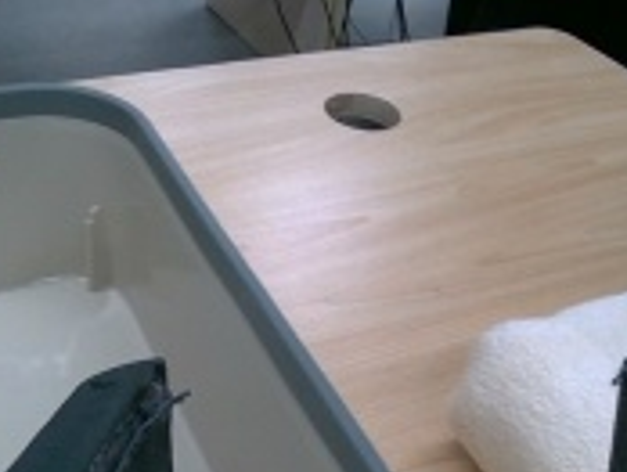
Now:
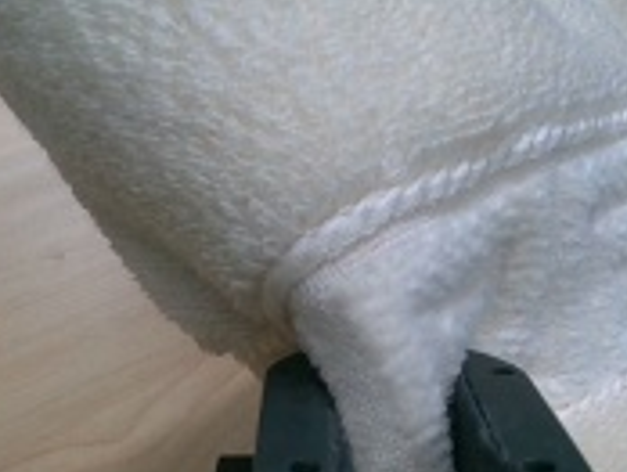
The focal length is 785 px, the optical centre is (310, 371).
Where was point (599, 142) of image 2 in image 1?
out of view
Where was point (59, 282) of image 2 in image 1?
[440, 313]
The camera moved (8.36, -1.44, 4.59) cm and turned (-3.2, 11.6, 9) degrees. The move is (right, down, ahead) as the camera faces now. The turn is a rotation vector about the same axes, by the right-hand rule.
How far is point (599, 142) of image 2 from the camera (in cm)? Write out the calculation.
Match in image 1: out of view, so can't triangulate
Depth ≈ 11.9 cm
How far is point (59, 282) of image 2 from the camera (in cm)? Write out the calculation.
Match in image 1: (440, 313)
Lens distortion: small
Corrected for the turn = (440, 313) rotated by (3.2, -11.6, -9) degrees = (267, 263)
Parallax in x = 267 − 59 = 208 px
Pixels from centre = 267 − 310 = -43 px
Depth = (focal length × move right − pixels from centre × move ahead) ÷ parallax = (785 × 8.36 − (-43) × 4.59) ÷ 208 = (6562.6 − (-197.37)) ÷ 208 = 6759.97 ÷ 208 = 32.5 cm
